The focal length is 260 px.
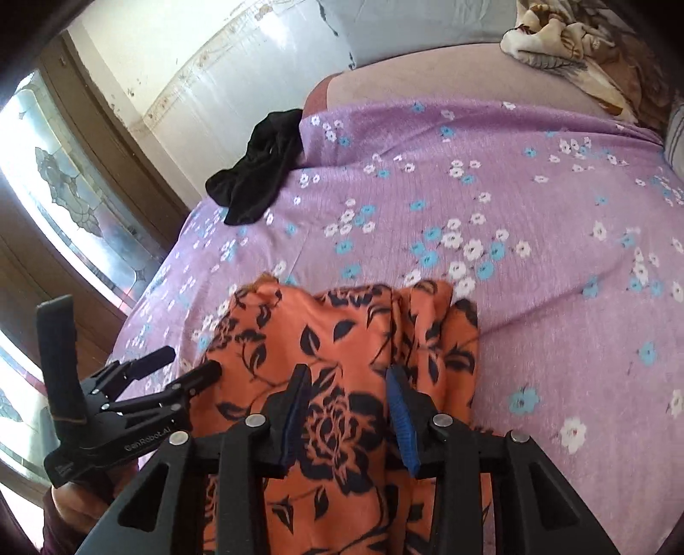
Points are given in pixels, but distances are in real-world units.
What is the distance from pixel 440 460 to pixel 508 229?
25.9cm

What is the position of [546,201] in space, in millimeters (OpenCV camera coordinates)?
(242, -121, 234)

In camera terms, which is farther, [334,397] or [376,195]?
[376,195]

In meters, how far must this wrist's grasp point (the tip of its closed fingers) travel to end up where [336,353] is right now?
0.050

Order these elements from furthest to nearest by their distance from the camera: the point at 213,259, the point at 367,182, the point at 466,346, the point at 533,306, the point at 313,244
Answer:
the point at 213,259, the point at 367,182, the point at 313,244, the point at 533,306, the point at 466,346

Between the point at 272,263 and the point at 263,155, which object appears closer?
the point at 272,263

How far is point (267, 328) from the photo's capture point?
225 mm

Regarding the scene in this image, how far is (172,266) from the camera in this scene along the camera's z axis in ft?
1.970

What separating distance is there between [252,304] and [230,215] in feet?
1.269

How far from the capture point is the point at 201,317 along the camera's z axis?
36.6cm

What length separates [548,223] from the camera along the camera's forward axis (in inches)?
8.50

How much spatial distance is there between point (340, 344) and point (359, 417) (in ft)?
0.197

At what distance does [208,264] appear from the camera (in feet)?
1.566

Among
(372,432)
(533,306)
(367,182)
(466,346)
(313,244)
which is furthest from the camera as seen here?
(367,182)

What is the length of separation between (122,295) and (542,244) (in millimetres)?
1267

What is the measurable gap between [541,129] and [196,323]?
657mm

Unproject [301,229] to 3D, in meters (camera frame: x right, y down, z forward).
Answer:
(-0.072, -0.114, 0.399)

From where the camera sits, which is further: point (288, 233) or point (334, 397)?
point (288, 233)

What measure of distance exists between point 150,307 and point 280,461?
0.648 metres

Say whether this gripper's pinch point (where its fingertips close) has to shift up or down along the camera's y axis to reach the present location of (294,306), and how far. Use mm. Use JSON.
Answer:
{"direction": "up", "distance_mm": 32}

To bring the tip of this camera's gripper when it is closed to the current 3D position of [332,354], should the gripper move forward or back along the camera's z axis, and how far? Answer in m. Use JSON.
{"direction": "forward", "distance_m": 0.052}

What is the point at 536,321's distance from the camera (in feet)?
0.559

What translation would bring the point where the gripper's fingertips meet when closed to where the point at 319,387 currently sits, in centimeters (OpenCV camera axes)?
(-1.9, 2.1, 3.9)

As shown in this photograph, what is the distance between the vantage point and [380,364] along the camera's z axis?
0.151m

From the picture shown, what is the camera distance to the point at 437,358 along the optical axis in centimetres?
14.2

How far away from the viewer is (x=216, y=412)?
0.173 metres

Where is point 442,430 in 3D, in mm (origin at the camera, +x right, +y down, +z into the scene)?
(29, 39, 69)
